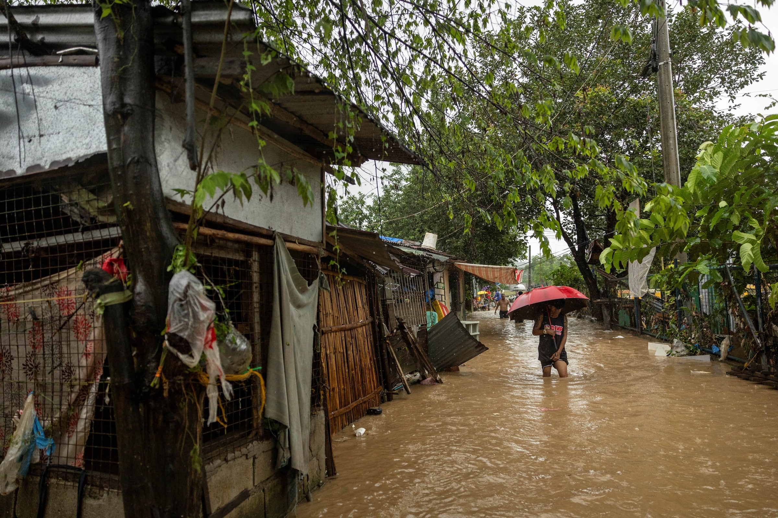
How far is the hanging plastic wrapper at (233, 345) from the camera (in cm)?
291.0
